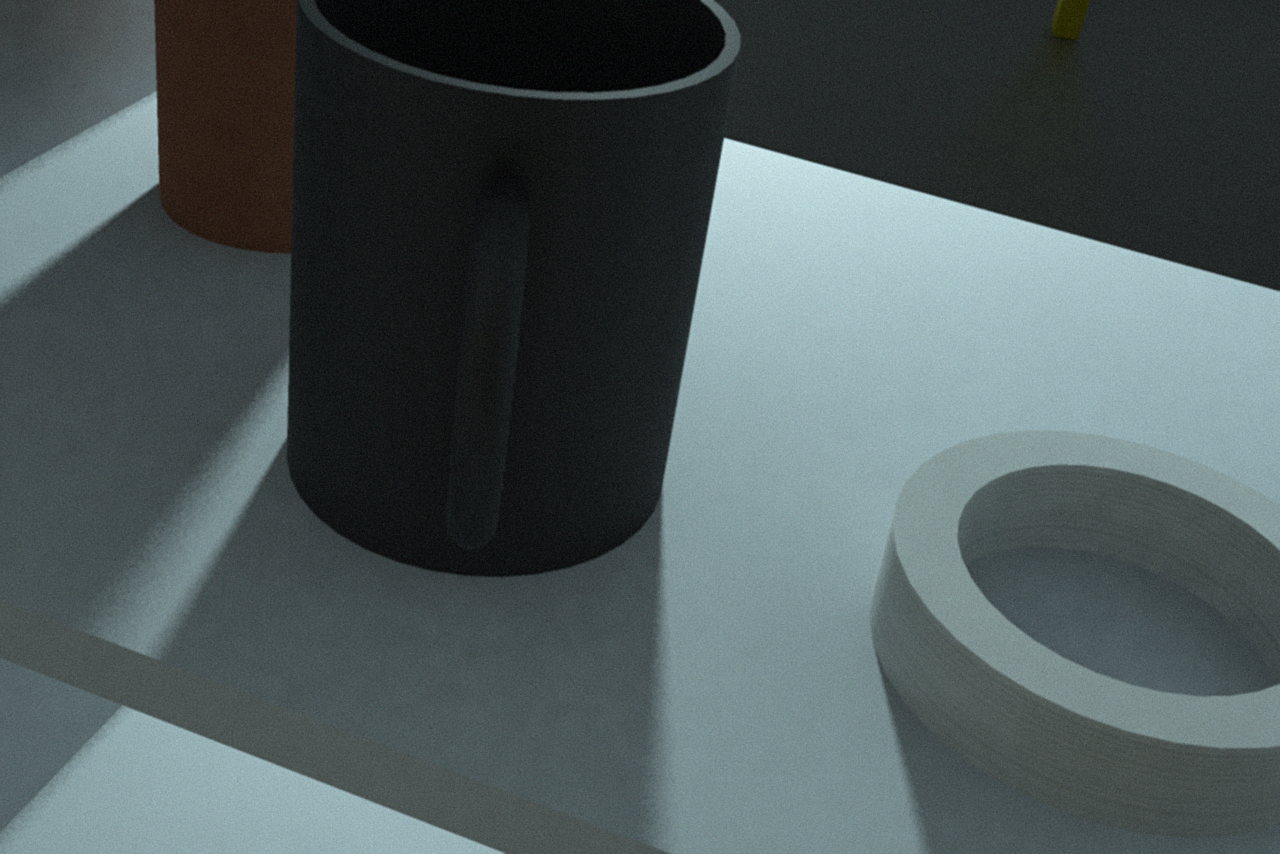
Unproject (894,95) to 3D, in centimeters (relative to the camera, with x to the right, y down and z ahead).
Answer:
(46.6, -60.7, 304.7)

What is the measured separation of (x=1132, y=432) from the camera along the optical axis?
1.452ft

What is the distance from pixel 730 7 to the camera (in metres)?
3.321

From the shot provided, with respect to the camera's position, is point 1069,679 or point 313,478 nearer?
point 1069,679

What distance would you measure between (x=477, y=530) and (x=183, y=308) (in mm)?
157

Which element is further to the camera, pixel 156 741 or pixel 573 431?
pixel 156 741

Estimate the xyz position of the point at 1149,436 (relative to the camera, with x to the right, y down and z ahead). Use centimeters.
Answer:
(13.5, 0.3, 44.2)

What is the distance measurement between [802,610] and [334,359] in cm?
11.4

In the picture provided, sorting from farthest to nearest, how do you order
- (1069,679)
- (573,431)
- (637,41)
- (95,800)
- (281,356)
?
(95,800), (281,356), (637,41), (573,431), (1069,679)

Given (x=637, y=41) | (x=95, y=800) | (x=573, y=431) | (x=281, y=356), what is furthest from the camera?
(x=95, y=800)

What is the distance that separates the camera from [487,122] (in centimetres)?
29.8

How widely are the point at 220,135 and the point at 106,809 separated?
0.279 metres

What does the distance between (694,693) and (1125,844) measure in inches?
3.44

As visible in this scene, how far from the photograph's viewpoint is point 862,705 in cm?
33.9

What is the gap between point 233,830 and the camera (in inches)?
23.60

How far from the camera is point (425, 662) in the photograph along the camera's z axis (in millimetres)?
332

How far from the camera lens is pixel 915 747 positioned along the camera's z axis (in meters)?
0.331

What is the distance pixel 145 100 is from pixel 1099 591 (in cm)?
33.2

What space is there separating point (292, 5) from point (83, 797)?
1.057 ft

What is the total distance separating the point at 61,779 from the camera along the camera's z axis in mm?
608

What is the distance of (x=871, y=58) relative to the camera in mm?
3190

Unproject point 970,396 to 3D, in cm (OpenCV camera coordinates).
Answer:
(8.9, -0.8, 44.7)
